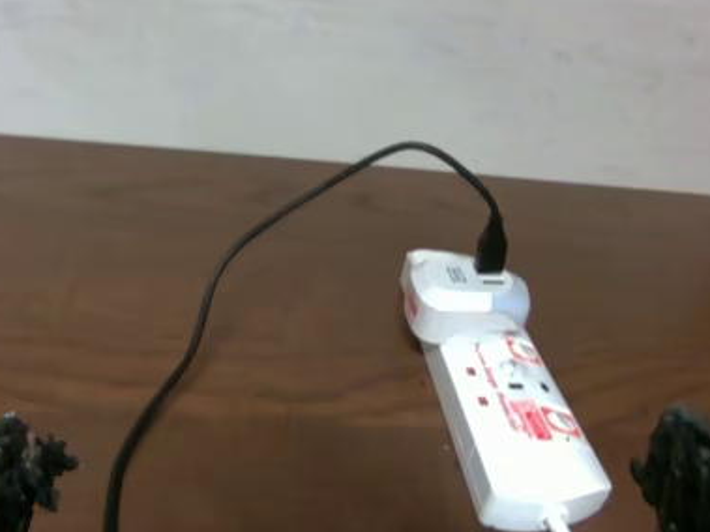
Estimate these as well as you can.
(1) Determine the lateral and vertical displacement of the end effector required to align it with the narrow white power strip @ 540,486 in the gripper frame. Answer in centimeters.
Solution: Right: 9.6 centimeters / down: 14.0 centimeters
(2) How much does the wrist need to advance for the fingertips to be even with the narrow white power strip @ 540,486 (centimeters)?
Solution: 13.5 centimeters
